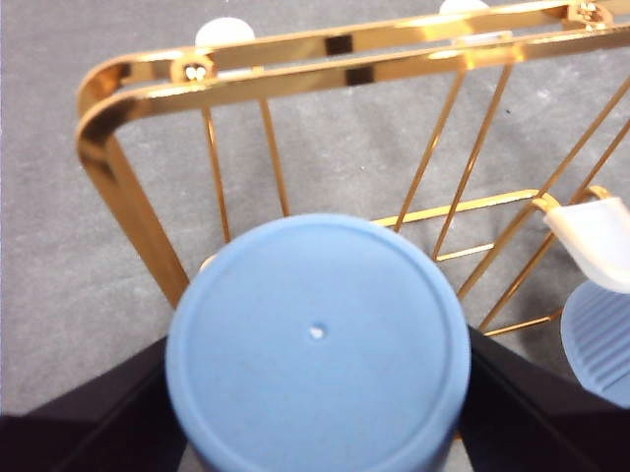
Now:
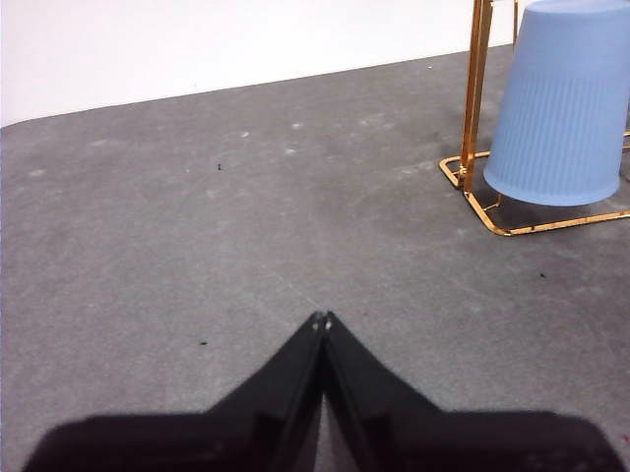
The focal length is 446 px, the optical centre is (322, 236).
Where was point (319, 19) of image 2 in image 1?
out of view
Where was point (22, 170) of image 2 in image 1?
out of view
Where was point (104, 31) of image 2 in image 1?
out of view
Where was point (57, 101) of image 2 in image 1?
out of view
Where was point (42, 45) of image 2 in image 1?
out of view
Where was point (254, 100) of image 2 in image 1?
out of view
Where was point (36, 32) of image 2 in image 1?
out of view
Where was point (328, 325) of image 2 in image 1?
on the gripper
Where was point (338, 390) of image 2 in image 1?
on the gripper
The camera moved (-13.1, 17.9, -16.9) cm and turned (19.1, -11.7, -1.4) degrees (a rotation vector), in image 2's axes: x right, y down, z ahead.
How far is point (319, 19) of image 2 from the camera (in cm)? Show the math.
Same point in image 1: out of view, so can't triangulate
Estimated depth ≈ 66.3 cm
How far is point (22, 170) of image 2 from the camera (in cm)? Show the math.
Same point in image 1: out of view, so can't triangulate
Estimated depth ≈ 52.3 cm
